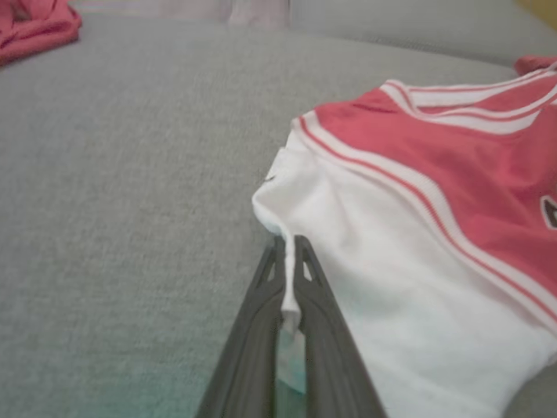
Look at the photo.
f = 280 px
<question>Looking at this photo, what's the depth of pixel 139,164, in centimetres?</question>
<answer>14.2 centimetres</answer>
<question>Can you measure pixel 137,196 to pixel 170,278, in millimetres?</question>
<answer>44 millimetres</answer>
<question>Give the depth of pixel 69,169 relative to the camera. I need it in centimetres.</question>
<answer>13.5 centimetres</answer>
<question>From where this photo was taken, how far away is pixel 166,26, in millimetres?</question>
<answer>259 millimetres</answer>
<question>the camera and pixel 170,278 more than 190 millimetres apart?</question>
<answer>Nope</answer>
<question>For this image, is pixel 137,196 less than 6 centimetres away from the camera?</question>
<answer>Nope</answer>
